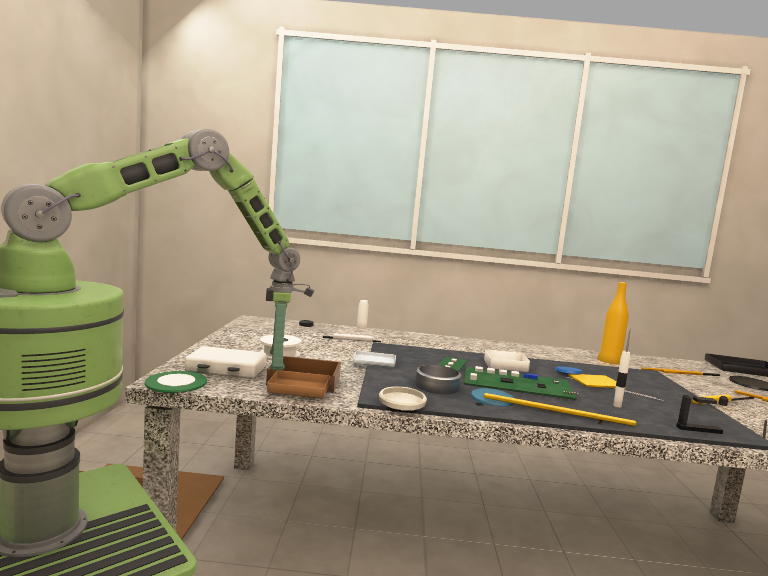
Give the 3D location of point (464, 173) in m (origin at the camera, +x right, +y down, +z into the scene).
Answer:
(0.490, -0.696, 3.122)

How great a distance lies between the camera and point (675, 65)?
2971 mm

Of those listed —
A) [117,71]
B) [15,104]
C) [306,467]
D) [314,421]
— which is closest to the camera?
[314,421]

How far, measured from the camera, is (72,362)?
42.78 inches

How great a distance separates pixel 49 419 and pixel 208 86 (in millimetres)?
2568

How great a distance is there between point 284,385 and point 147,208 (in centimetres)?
220.8

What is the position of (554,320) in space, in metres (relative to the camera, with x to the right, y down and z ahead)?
(1.078, 0.205, 3.245)

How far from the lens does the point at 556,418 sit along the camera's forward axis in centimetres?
157.2

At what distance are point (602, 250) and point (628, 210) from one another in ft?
0.921

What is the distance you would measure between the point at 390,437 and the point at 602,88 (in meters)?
2.437

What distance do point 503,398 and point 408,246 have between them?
170.2 cm

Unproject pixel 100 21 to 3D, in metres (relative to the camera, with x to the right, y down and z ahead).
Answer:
(-1.481, -1.392, 2.682)

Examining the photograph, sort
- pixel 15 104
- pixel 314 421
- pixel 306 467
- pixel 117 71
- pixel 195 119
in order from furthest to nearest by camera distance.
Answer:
pixel 195 119 → pixel 117 71 → pixel 306 467 → pixel 15 104 → pixel 314 421

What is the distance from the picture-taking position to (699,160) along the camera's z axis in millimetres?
3056

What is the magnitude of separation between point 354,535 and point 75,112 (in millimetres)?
2415

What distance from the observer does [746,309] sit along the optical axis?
318.6 centimetres

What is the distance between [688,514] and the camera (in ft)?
8.500

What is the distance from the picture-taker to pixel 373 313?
3.286 m

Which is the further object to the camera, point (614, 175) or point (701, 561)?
point (614, 175)

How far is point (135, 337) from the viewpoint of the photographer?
3370 millimetres

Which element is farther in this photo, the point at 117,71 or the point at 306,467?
the point at 117,71

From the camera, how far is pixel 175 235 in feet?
10.715

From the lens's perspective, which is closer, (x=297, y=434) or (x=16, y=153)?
(x=16, y=153)
